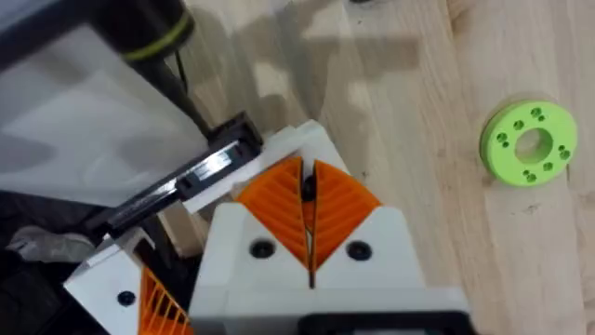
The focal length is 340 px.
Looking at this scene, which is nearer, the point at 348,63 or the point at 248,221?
the point at 248,221

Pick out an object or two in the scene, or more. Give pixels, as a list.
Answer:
- lime-green printed ring (529, 142)

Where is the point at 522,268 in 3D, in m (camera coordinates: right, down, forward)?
(0.266, 0.127, 0.408)

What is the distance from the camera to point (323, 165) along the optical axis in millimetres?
191

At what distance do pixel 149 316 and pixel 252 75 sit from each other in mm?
231

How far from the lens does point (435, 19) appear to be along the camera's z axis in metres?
0.326

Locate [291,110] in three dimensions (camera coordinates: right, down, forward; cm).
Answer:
(-1.0, -5.5, 35.4)

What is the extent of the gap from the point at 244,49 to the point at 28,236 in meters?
1.566

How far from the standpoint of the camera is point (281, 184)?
7.08 inches

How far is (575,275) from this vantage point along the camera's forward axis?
41.0 cm

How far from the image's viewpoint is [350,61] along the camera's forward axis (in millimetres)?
338

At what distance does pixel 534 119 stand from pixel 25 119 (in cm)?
39.0

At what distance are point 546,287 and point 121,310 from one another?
1.521ft

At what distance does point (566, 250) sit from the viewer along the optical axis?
15.75 inches

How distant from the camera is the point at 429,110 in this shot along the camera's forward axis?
0.352 meters

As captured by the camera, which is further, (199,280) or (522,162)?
(522,162)

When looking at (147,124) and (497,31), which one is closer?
(147,124)

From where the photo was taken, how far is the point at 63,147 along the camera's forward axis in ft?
0.377
